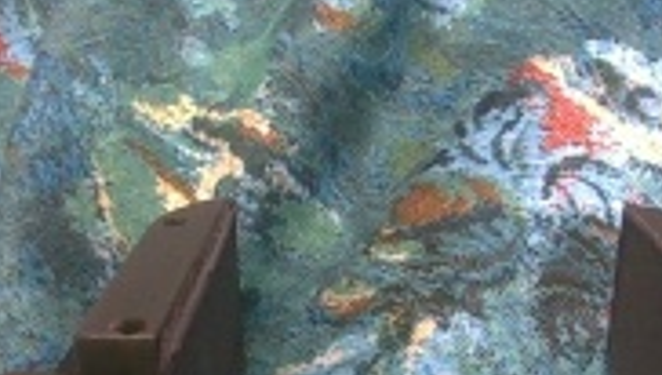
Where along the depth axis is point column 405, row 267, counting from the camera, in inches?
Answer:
4.7 inches
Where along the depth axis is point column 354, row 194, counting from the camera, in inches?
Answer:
4.9 inches
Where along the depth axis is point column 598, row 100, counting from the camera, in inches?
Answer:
5.1 inches
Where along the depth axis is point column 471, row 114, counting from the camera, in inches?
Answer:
5.2 inches
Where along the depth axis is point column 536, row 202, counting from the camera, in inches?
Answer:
4.7 inches
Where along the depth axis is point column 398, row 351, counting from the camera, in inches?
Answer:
4.3 inches
